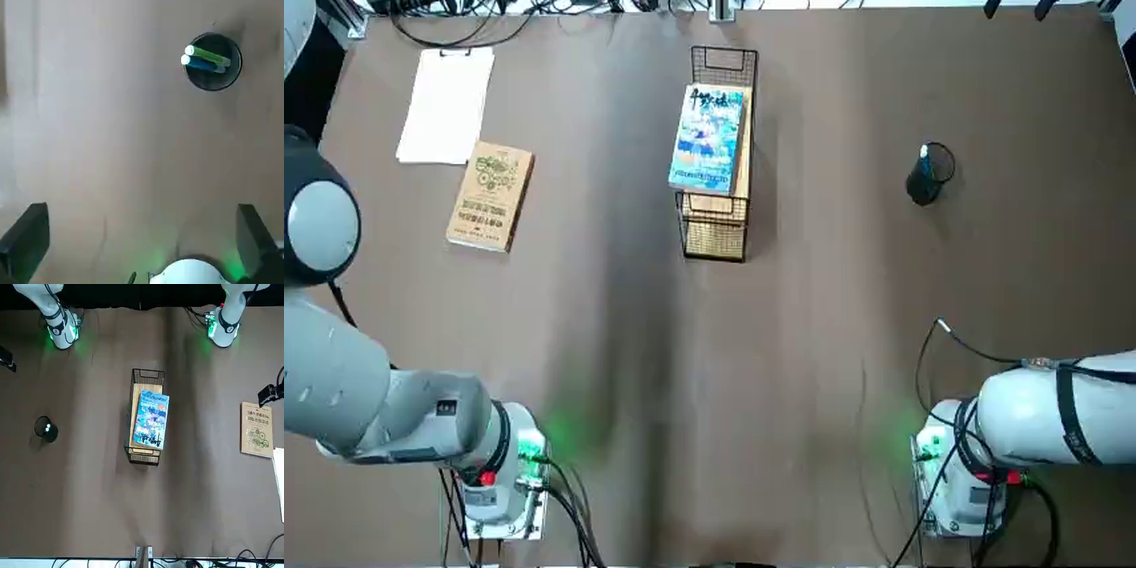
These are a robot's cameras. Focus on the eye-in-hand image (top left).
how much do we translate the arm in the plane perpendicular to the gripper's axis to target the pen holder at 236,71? About 130 millimetres to the right and 51 millimetres up.
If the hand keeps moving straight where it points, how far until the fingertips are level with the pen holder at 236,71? Looks like 382 millimetres.
